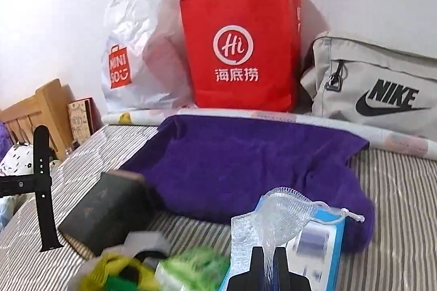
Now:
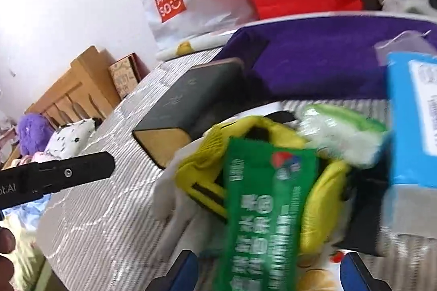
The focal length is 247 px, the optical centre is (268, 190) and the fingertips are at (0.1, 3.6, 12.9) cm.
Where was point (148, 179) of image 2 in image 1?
[70, 261]
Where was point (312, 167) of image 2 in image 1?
out of view
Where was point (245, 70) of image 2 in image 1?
[147, 187]
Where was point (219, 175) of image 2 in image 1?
out of view
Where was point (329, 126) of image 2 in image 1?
[172, 283]
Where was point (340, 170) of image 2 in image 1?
out of view
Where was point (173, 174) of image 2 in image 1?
[78, 283]
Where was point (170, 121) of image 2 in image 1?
[80, 234]
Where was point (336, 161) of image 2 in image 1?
out of view
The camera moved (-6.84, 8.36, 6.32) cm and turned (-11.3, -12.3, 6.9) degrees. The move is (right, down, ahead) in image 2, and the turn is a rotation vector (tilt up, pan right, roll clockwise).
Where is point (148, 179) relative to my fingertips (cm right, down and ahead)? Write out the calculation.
In image 1: (70, 261)
Lens distortion: too large to triangulate
Depth ≈ 26.0 cm
Right of the camera ≈ -13.9 cm
Down from the camera ≈ -1.3 cm
From the fingertips = (right, down, depth) - fingertips = (-13.9, -1.3, 26.0) - (0.1, 3.6, 12.9) = (-14.0, -4.9, 13.1) cm
Would closing now pinch that exact spot? no
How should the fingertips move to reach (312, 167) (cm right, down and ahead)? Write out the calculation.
In image 1: out of view, so can't triangulate
Depth ≈ 14.8 cm
Right of the camera = (x - centre x) · depth / focal length = (312 - 268) · 14.8 / 247 = 2.6 cm
Down from the camera = (y - centre y) · depth / focal length = (167 - 190) · 14.8 / 247 = -1.4 cm
From the fingertips = (right, down, depth) - fingertips = (2.6, -1.4, 14.8) - (0.1, 3.6, 12.9) = (2.5, -5.0, 1.9) cm
Would closing now pinch that exact spot? no
